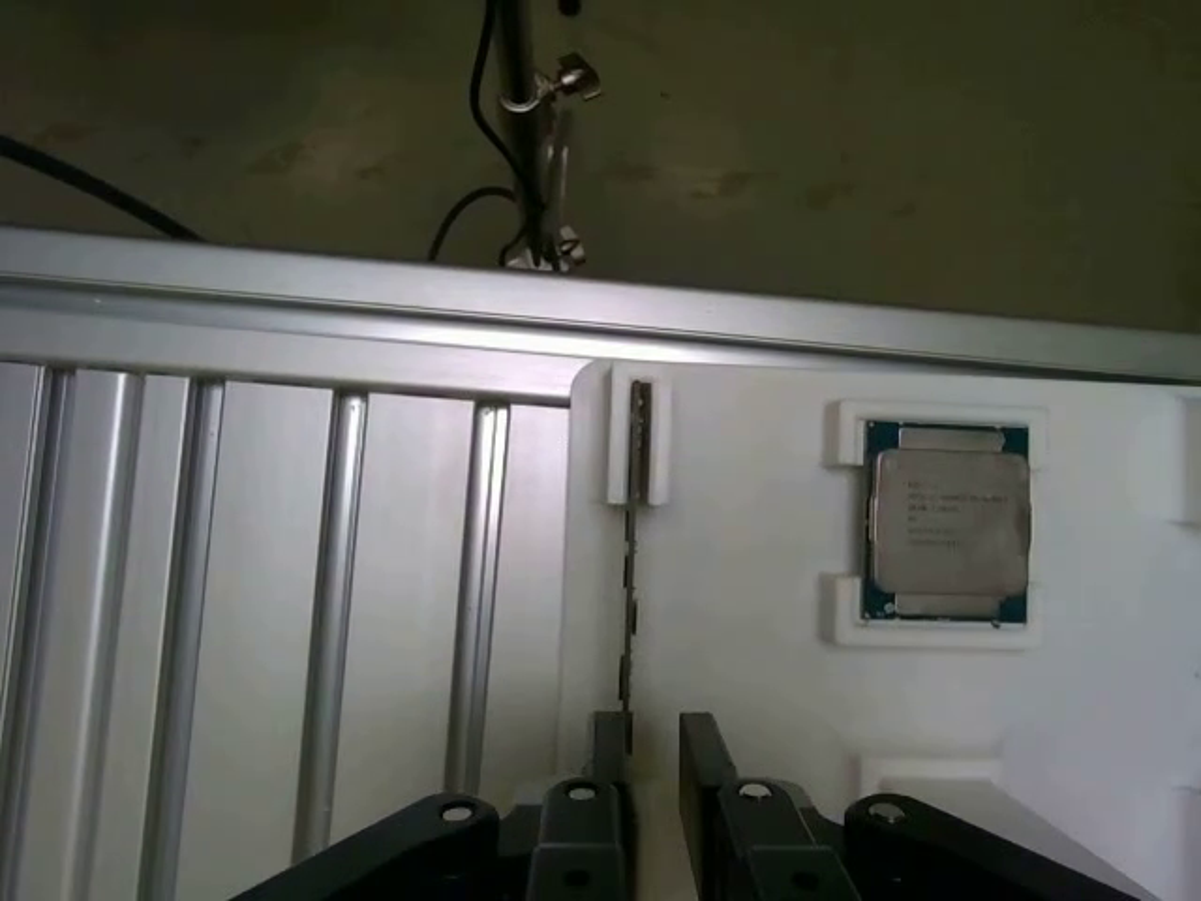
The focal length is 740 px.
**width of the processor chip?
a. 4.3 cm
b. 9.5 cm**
a

